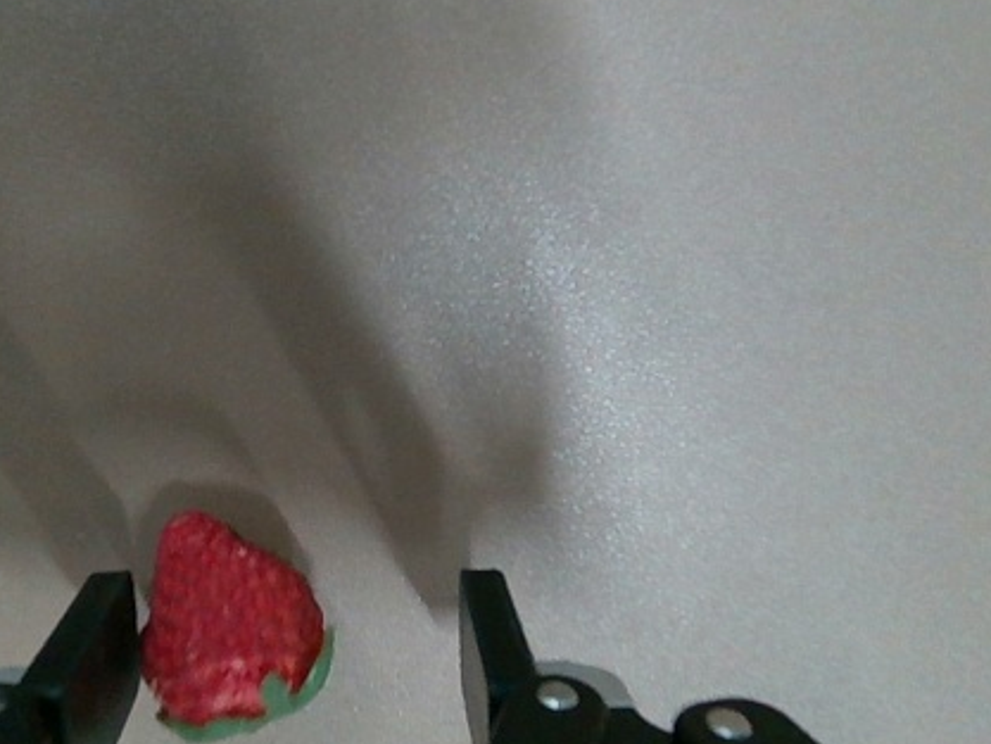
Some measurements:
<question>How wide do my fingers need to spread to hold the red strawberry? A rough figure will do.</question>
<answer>Roughly 3 cm.</answer>
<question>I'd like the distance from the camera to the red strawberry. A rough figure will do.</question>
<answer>Roughly 14 cm.</answer>
